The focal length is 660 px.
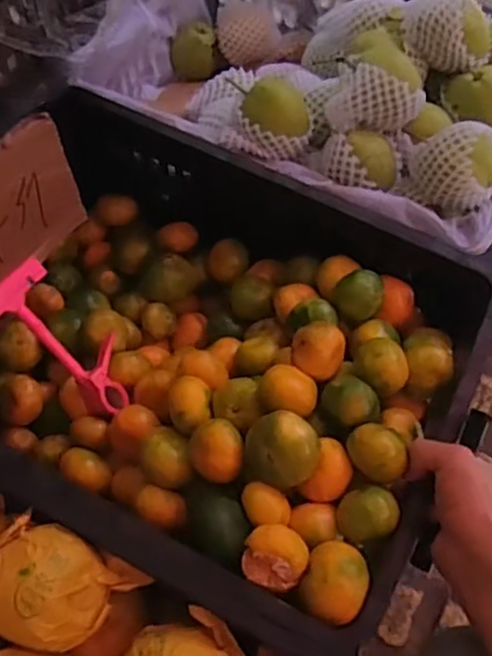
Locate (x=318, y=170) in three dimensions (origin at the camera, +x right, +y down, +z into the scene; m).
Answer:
(0.074, -0.162, 0.678)

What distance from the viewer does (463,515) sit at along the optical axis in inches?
18.53

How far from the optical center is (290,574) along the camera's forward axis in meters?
0.488

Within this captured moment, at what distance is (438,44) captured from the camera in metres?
0.691

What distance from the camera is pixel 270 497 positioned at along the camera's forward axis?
0.518 metres

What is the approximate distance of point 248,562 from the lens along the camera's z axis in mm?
499

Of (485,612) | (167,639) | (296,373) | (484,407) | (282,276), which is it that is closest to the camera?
(485,612)

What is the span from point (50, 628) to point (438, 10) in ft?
2.199

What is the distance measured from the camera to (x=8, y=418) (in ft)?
2.176

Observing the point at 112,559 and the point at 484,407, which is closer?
the point at 112,559

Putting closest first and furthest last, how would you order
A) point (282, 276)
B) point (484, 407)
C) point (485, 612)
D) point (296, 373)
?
point (485, 612) → point (296, 373) → point (282, 276) → point (484, 407)

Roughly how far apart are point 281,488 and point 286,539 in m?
0.042

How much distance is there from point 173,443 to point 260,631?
165 millimetres

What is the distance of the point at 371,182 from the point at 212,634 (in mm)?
428

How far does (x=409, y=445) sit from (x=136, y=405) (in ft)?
0.844

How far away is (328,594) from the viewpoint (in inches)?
18.79

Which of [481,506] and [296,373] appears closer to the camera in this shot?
[481,506]

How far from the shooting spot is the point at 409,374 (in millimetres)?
575

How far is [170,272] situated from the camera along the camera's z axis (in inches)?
28.31

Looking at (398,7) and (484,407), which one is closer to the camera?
(398,7)

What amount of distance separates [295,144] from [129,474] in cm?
36.3

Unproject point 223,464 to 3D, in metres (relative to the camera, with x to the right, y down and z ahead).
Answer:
(-0.019, 0.111, 0.537)

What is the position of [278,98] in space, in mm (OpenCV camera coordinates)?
(31, -223, 642)
